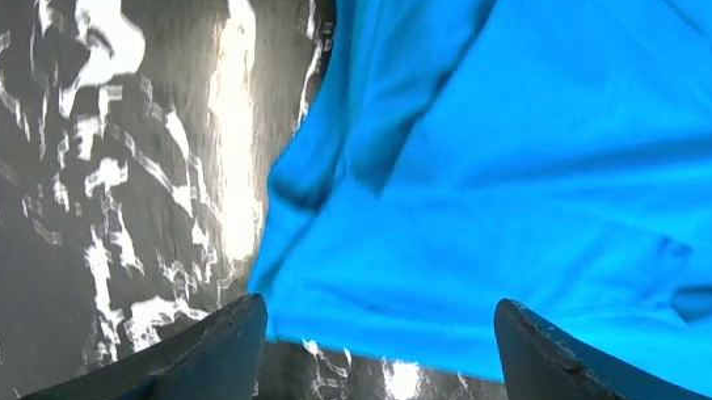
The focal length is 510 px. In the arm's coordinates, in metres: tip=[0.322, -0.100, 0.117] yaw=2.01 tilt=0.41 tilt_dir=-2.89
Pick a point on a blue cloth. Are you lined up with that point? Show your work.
Blue cloth: at (555, 123)
Spot straight below the gripper: (364, 194)
Error right in the picture ≈ 0.084 m
Error up in the picture ≈ 0.032 m
Picture right, in the arm's axes = (cos(yaw), sin(yaw)) = (cos(2.01), sin(2.01)) = (-0.425, 0.905)
Picture up, in the arm's axes = (-sin(yaw), cos(yaw)) = (-0.905, -0.425)
Move = error right × picture right + error up × picture up = 0.084 × (-0.425, 0.905) + 0.032 × (-0.905, -0.425) = (-0.065, 0.062) m
Target = tip + move = (0.322, -0.100) + (-0.065, 0.062) = (0.257, -0.038) m
Distance to move = √((-0.065)² + 0.062²) = 0.090 m
Lined up (within 0.02 m)? 0.090 ≥ 0.02, so no
